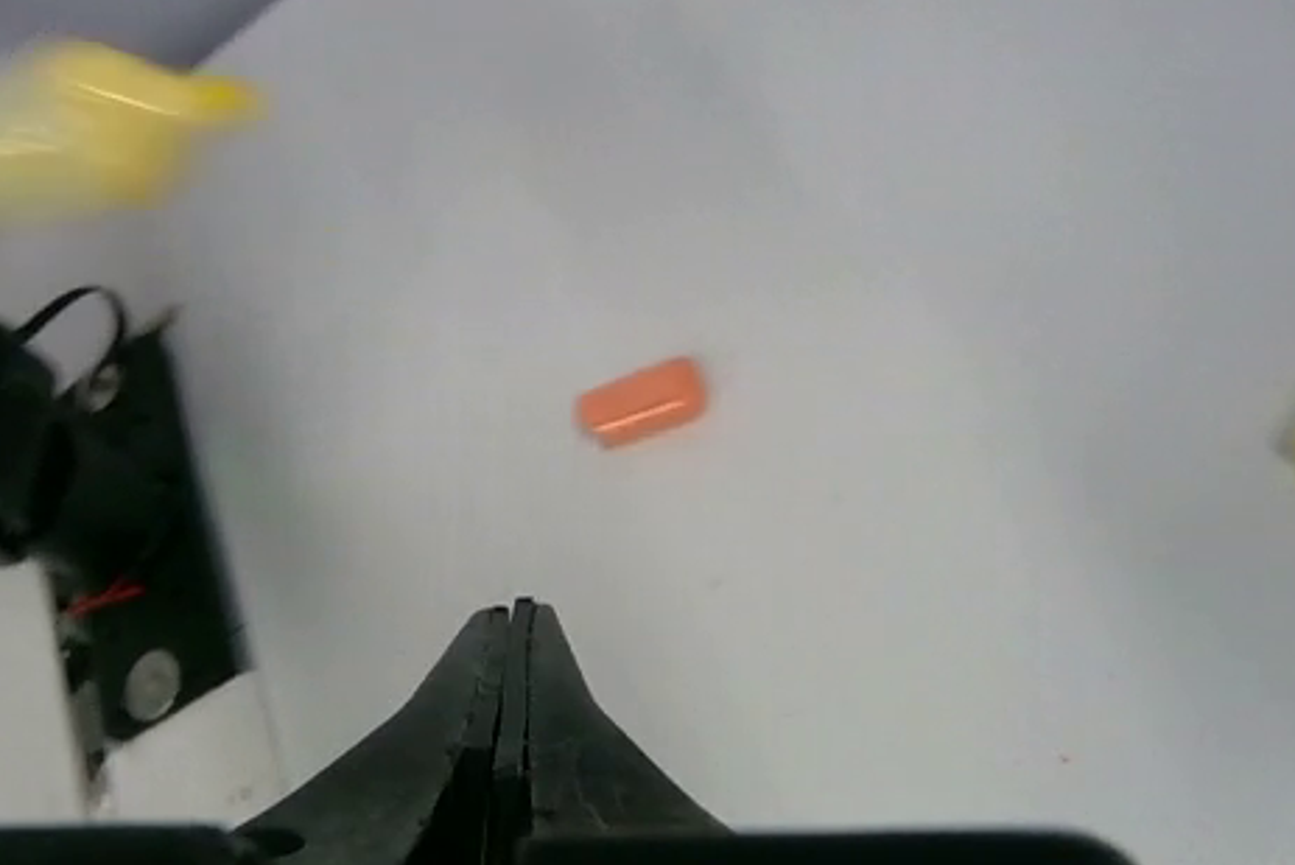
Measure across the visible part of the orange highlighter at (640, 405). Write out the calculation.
Actual span ≈ 4.7 cm
Edge pixels: (581, 429), (703, 380)
Span in the image = sqrt((703 - 581)^2 + (429 - 380)^2) = 131 px
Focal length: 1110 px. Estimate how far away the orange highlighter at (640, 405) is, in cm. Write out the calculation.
Distance from the camera = focal length * actual span / span in the image = 1110 * 4.7 / 131 = 39.8 cm
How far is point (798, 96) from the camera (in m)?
0.421
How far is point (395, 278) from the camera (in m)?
0.491
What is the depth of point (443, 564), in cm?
43.0
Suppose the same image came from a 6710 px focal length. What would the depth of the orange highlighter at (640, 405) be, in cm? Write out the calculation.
Distance from the camera = focal length * actual span / span in the image = 6710 * 4.7 / 131 = 240.7 cm
